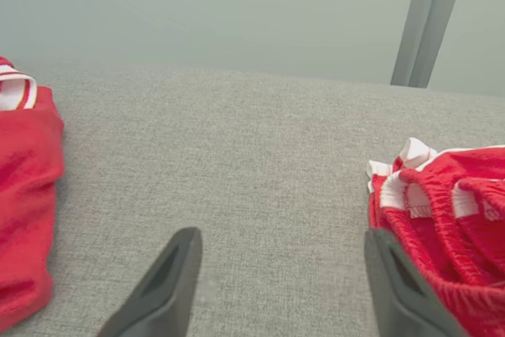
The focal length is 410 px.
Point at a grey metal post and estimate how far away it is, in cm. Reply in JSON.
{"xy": [414, 65], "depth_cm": 68.2}
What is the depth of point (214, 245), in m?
0.205
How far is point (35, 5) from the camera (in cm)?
64.4
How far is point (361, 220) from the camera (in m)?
0.225
